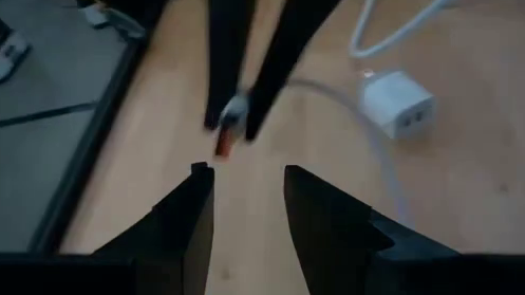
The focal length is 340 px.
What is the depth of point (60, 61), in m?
2.737
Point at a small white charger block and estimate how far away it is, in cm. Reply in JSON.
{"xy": [396, 102], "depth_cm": 22.6}
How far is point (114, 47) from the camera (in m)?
2.521
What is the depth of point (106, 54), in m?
2.489
